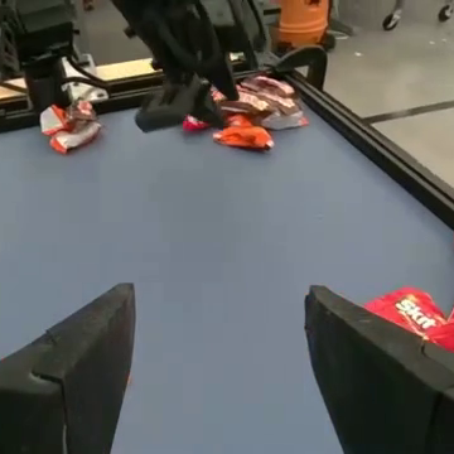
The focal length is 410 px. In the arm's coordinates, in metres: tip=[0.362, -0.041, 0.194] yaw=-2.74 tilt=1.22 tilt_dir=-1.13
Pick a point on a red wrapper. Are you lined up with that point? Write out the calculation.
Red wrapper: at (405, 307)
Going straight down, the gripper lands: below the image
Error right in the image ~ 0.152 m
Error up in the image ~ 0.141 m
Image right, in the arm's axes = (cos(yaw), sin(yaw)) = (cos(-2.74), sin(-2.74)) = (-0.920, -0.391)
Image up, in the arm's axes = (-sin(yaw), cos(yaw)) = (0.391, -0.920)
Move = error right * image right + error up * image up = 0.152 * (-0.920, -0.391) + 0.141 * (0.391, -0.920) = (-0.085, -0.189) m
Target = tip + move = (0.362, -0.041) + (-0.085, -0.189) = (0.277, -0.230) m
Distance to move = sqrt((-0.085)**2 + (-0.189)**2) = 0.207 m
Lined up (within 0.02 m)? 0.207 >= 0.02, so no
